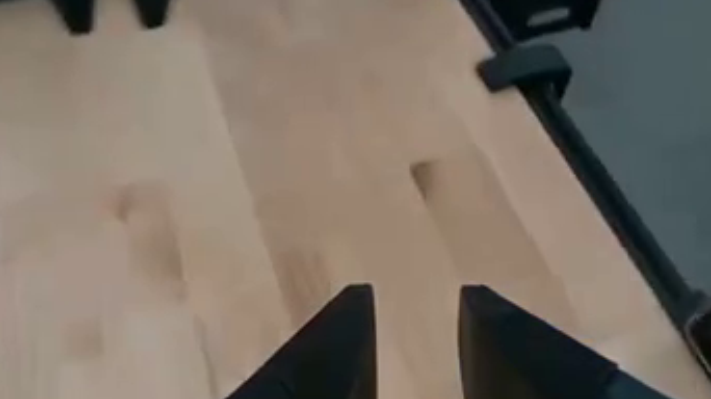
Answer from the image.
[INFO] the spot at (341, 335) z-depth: 8 cm
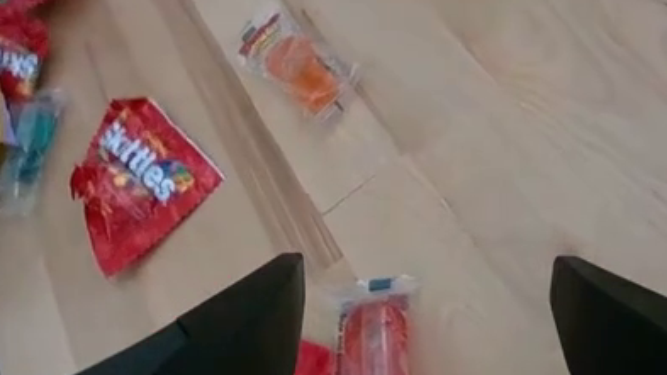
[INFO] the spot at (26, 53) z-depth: 35 cm
